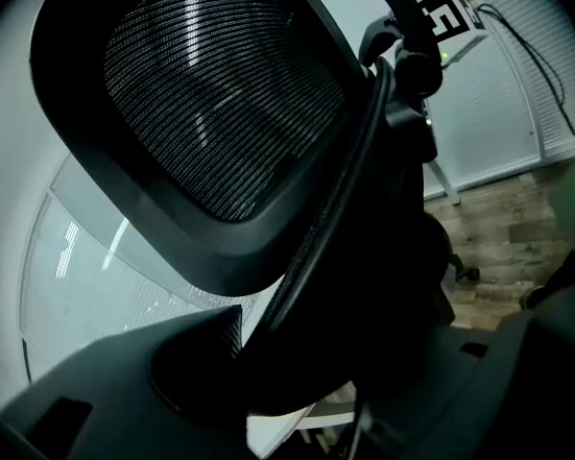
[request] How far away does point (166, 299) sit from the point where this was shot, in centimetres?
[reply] 65.7
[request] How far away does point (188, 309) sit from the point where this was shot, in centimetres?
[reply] 69.1
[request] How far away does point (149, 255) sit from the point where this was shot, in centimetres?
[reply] 65.4
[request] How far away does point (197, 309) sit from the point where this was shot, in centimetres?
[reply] 70.9
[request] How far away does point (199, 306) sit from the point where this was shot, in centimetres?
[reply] 71.4
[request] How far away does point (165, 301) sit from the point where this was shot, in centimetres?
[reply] 65.3
